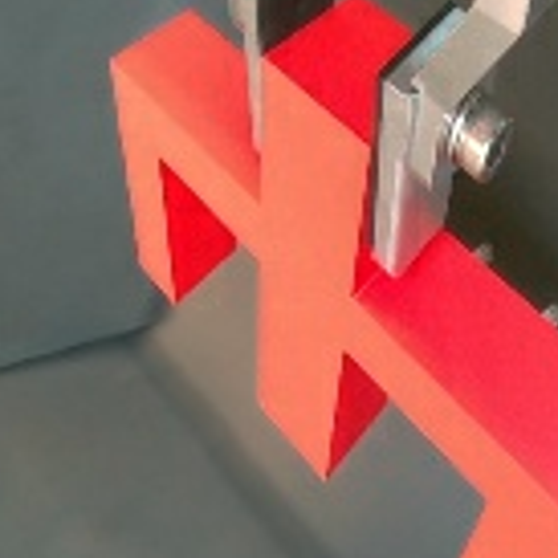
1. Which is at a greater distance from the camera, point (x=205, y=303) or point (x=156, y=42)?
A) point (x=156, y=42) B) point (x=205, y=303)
B
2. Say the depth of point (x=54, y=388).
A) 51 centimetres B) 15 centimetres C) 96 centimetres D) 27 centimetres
A
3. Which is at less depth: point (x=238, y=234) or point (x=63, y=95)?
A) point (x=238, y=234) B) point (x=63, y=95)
A
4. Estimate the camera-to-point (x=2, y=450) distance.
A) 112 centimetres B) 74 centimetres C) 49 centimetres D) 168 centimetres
C
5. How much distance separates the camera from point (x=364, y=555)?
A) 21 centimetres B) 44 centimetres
B
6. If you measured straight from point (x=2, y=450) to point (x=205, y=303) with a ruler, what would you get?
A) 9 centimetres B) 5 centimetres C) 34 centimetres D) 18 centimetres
D
